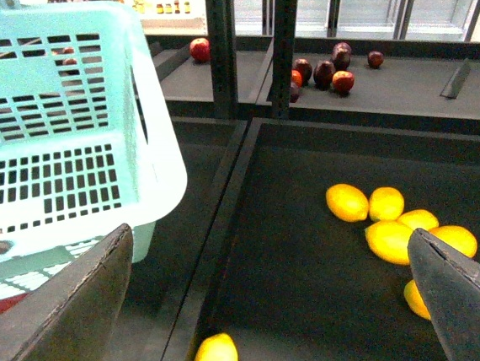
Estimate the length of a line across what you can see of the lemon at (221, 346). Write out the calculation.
Real size ≈ 4.7 cm
Edges: (200, 346), (236, 346)
Apparent size = 236 - 200 = 36 px
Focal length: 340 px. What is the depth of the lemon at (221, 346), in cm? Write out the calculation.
Depth = focal length · real size / apparent size = 340 · 4.7 / 36 = 44.4 cm
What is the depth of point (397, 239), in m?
0.563
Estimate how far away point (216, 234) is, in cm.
56.0
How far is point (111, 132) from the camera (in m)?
0.518
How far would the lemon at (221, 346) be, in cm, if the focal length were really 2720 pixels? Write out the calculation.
Depth = focal length · real size / apparent size = 2720 · 4.7 / 36 = 355.1 cm
